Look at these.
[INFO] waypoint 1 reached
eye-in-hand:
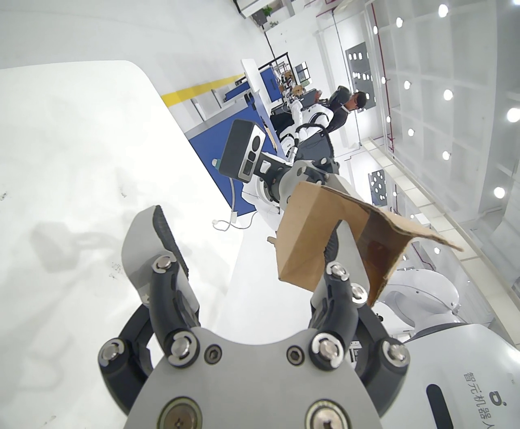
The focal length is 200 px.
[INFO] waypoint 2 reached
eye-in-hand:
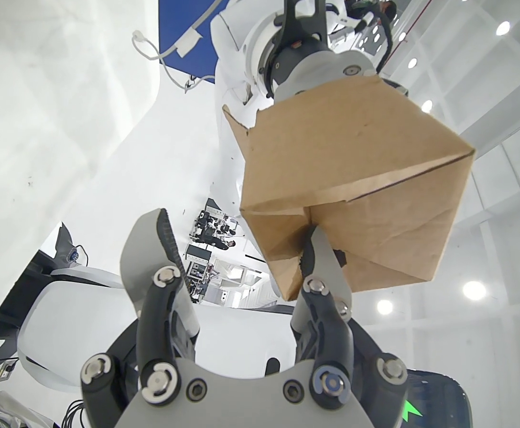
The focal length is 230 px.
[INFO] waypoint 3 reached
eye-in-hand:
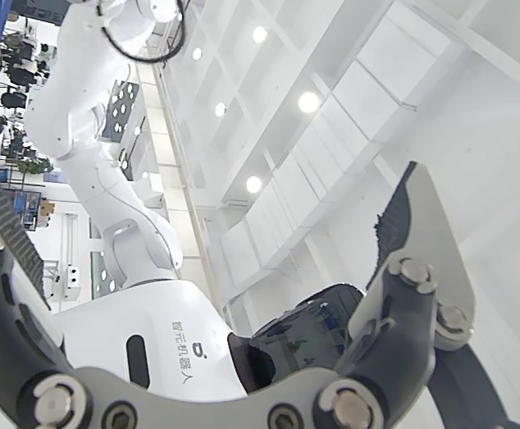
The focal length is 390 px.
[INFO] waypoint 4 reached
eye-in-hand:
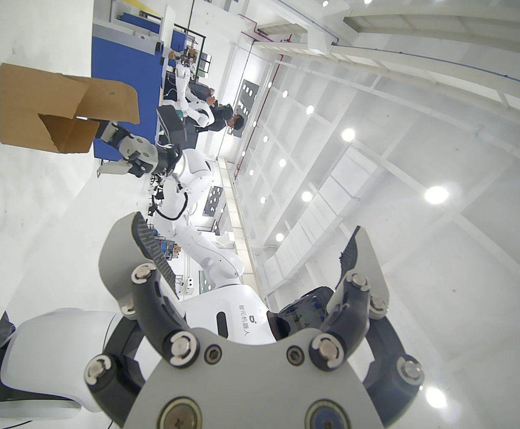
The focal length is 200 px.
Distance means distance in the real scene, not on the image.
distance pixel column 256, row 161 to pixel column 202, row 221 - 3.59 meters
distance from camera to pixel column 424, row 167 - 3.80 meters
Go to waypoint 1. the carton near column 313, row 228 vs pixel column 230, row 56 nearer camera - the carton near column 313, row 228
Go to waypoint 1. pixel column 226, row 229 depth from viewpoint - 0.62 meters
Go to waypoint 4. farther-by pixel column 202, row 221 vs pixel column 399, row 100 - 4.16 meters
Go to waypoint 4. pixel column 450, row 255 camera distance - 3.50 meters
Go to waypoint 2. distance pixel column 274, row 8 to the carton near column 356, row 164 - 0.23 meters
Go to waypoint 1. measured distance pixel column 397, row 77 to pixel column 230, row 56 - 5.32 meters
